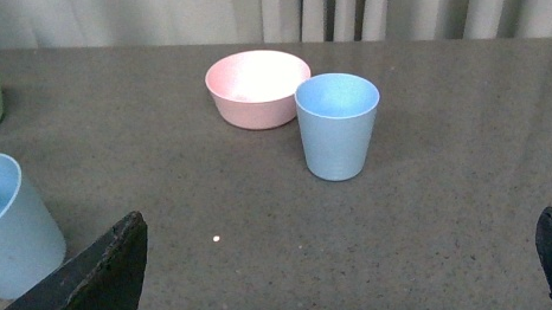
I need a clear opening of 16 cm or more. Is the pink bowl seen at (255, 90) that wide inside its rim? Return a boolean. false
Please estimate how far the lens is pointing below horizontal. 38 deg
